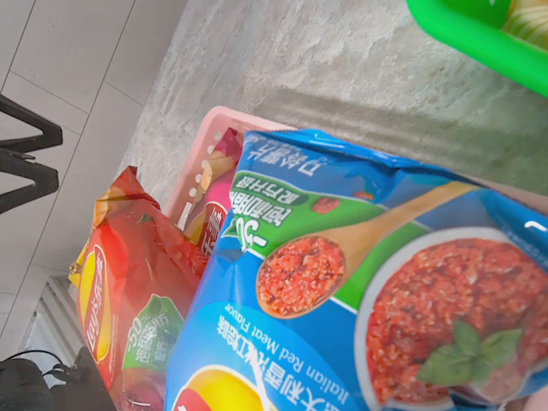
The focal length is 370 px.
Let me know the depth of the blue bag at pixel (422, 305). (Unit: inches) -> approximately 4.4 inches
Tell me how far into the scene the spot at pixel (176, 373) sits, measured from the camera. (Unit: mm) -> approximately 137 millimetres
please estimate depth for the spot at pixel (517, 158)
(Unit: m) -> approximately 0.278 metres
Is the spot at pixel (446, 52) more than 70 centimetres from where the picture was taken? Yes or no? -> no
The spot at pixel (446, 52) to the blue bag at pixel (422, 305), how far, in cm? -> approximately 29.5 centimetres
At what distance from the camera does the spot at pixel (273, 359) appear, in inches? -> approximately 4.5 inches
